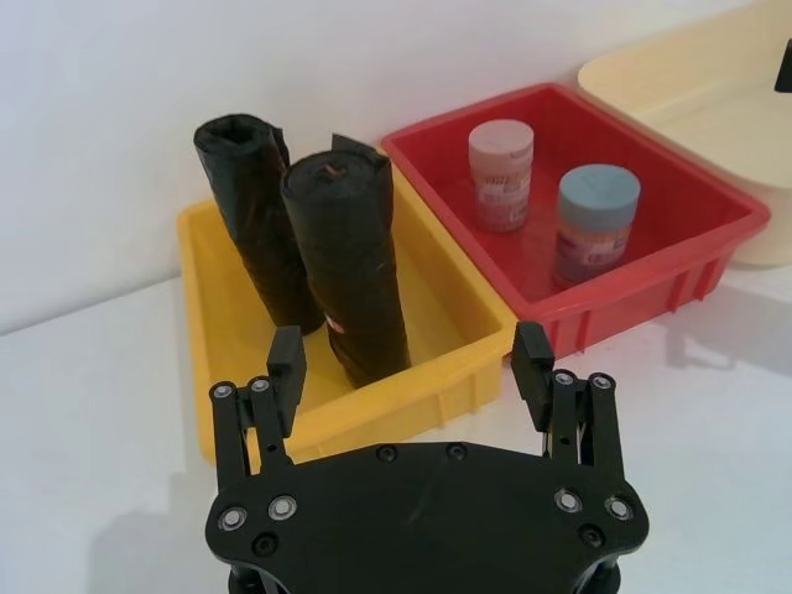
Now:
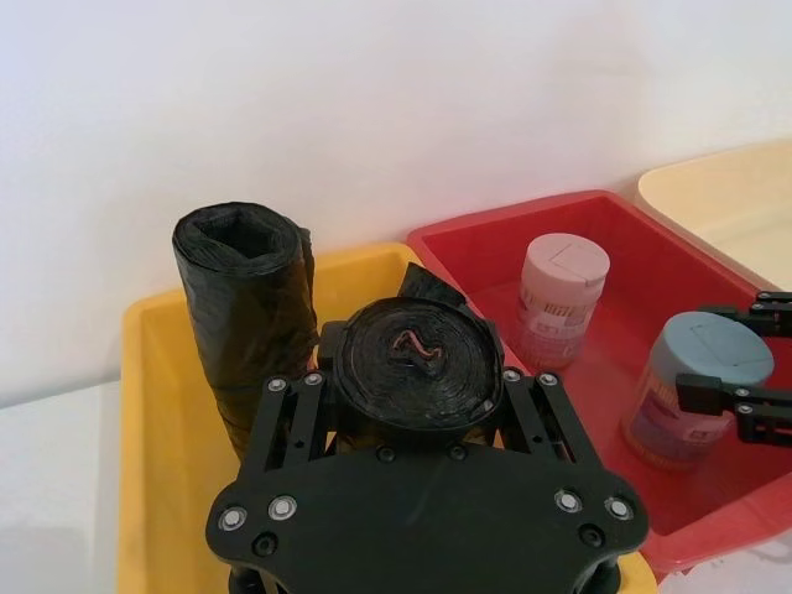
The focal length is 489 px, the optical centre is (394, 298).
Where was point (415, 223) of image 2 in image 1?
[386, 130]
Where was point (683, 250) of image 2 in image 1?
[606, 123]
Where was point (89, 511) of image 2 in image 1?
[172, 353]
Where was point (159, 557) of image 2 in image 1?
[215, 352]
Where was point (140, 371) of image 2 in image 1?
[191, 251]
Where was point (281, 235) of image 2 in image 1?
[259, 130]
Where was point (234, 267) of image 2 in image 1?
[231, 151]
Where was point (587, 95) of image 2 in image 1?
[518, 1]
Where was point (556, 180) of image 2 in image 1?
[504, 79]
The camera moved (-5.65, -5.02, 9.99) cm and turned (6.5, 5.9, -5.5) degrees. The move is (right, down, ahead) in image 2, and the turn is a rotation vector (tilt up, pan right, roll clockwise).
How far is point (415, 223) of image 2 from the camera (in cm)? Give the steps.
In image 1: (386, 130)
Lens distortion: small
Without the rotation = (386, 130) rotated by (-6.5, -5.9, 5.5) degrees = (350, 187)
Parallax in x = 350 - 415 = -65 px
Pixels from centre = 350 - 394 = -44 px
Depth = (focal length * move right - pixels from centre * move ahead) / parallax = (489 * (-5.65) - (-44) * 9.99) / (-65) = (-2762.85 - (-439.56)) / (-65) = -2323.29 / (-65) = 35.7 cm
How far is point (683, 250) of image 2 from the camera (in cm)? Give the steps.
In image 1: (606, 123)
Lens distortion: small
Without the rotation = (606, 123) rotated by (-6.5, -5.9, 5.5) degrees = (555, 206)
Parallax in x = 555 - 683 = -128 px
Pixels from centre = 555 - 394 = 161 px
Depth = (focal length * move right - pixels from centre * move ahead) / parallax = (489 * (-5.65) - 161 * 9.99) / (-128) = (-2762.85 - 1608.39) / (-128) = -4371.24 / (-128) = 34.2 cm
